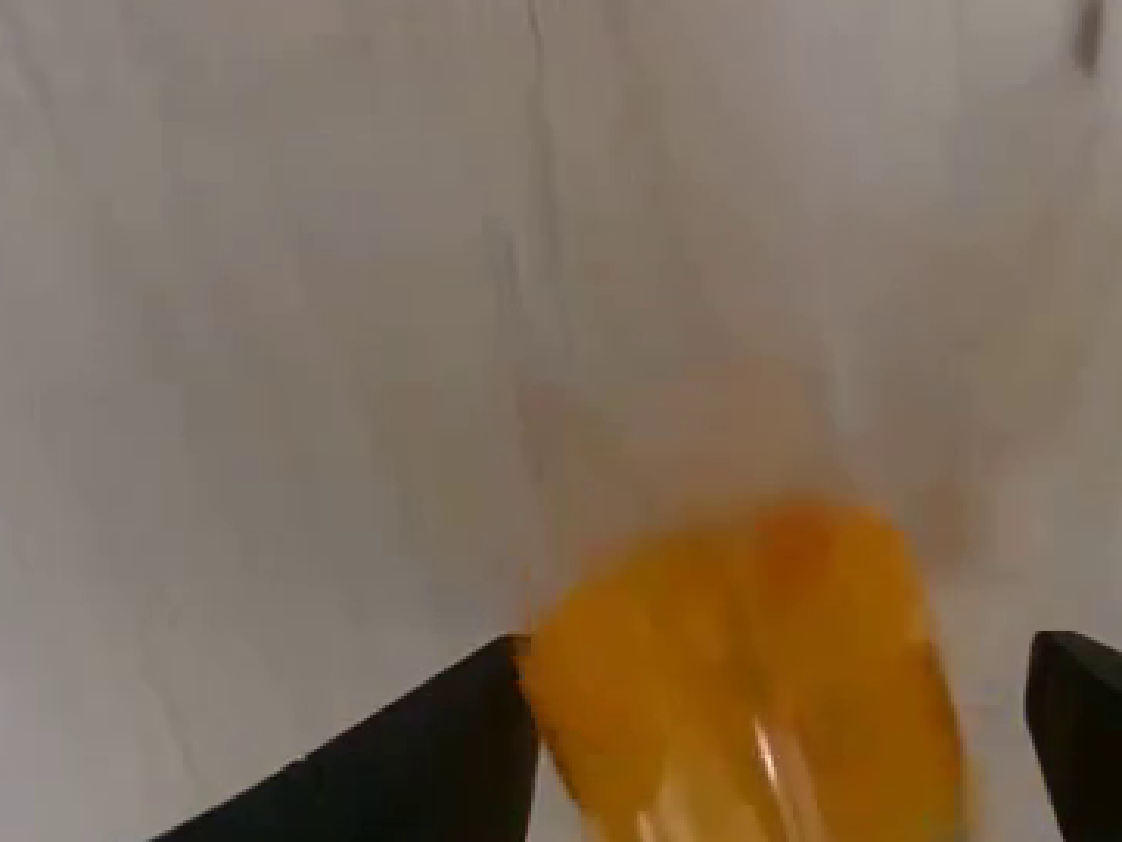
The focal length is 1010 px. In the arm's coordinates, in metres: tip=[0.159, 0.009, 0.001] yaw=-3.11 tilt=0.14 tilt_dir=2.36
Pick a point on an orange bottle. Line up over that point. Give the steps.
Orange bottle: at (731, 675)
Spot straight below the gripper: (776, 651)
Gap right in the picture ≈ -0.005 m
Gap up in the picture ≈ -0.003 m
Picture right, in the arm's axes = (cos(yaw), sin(yaw)) = (cos(-3.11), sin(-3.11)) = (-1.000, -0.032)
Picture up, in the arm's axes = (-sin(yaw), cos(yaw)) = (0.032, -1.000)
Move = gap right × picture right + gap up × picture up = -0.005 × (-1.000, -0.032) + (-0.003) × (0.032, -1.000) = (0.005, 0.003) m
New position = tip + move = (0.159, 0.009) + (0.005, 0.003) = (0.164, 0.012) m
Distance to move = √(0.005² + 0.003²) = 0.006 m
Lined up before the move (within 0.02 m)? 0.006 < 0.02, so yes
